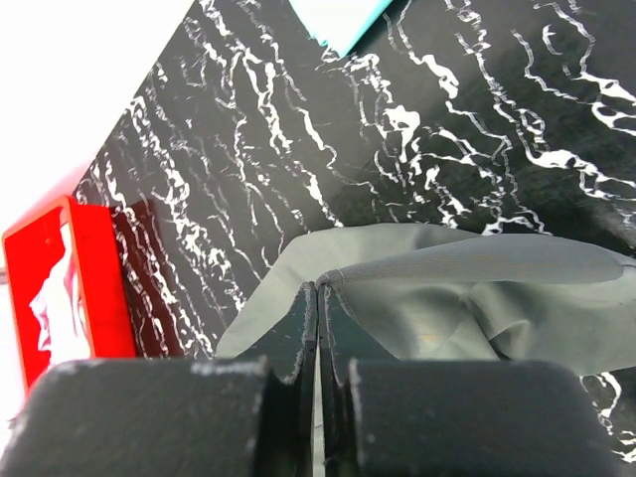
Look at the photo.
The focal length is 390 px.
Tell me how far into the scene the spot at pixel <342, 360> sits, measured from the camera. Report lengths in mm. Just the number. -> 78
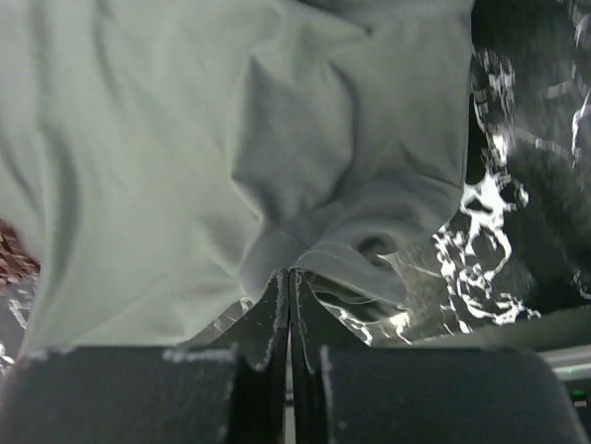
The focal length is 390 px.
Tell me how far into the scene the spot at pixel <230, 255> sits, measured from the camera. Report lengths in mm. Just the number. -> 330
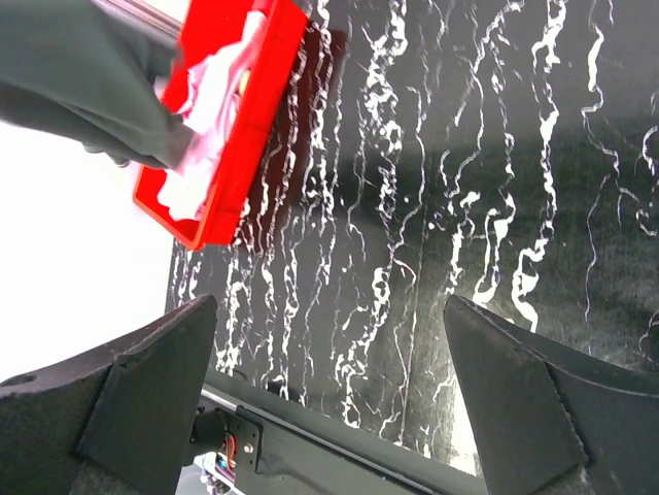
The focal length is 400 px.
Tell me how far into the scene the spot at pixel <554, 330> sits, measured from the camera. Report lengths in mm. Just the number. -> 374
